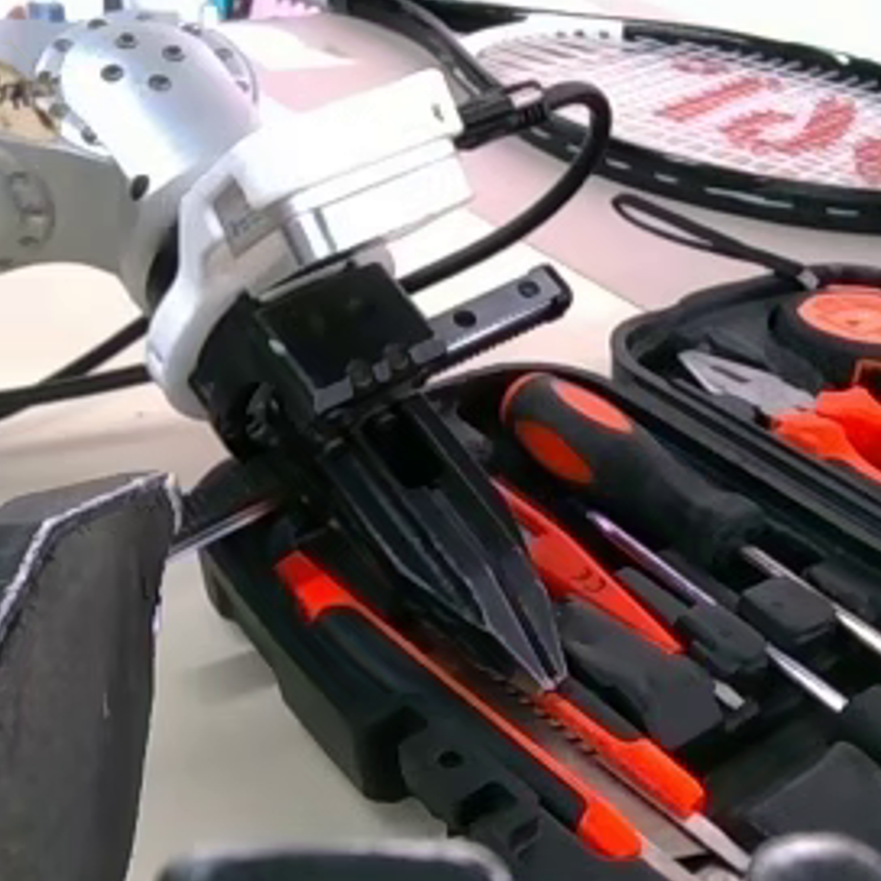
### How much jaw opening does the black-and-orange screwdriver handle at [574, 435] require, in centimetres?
about 2.3 centimetres

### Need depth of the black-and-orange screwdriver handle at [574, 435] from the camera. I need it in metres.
about 0.359 metres

